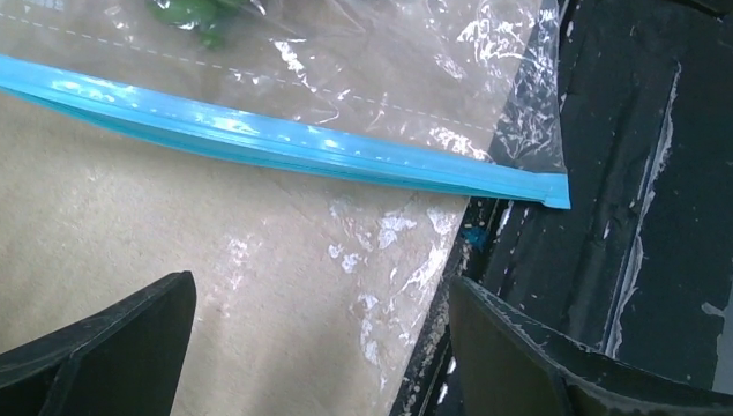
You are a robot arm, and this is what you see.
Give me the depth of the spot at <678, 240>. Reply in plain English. It's about 23.8cm away.
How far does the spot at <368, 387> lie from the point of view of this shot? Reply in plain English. About 20.1cm.
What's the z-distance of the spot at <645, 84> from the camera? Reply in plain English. Roughly 26.2cm from the viewpoint.
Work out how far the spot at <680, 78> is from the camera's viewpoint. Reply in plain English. The camera is 26.5cm from the spot at <680, 78>.
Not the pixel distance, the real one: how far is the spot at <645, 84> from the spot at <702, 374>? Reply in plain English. 14.2cm
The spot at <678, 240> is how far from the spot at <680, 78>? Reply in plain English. 9.0cm
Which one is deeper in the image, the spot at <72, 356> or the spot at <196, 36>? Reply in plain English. The spot at <196, 36> lies farther out.
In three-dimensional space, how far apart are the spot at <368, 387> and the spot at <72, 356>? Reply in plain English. It's about 13.7cm.
